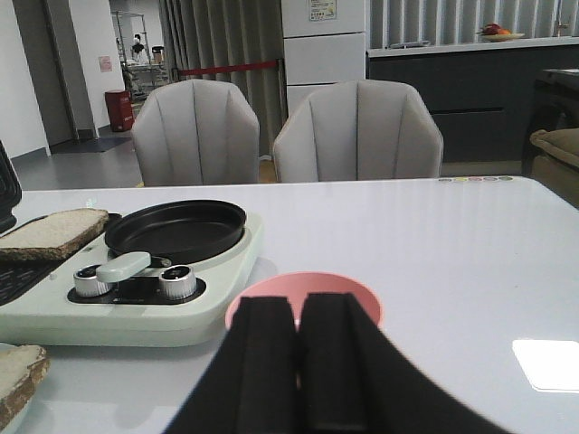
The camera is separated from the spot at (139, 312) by 391mm.
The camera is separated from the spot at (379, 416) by 73mm.
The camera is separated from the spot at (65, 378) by 405mm.
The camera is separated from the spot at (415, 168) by 1234mm.
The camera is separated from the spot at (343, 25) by 3028mm.
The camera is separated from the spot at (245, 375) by 83mm.
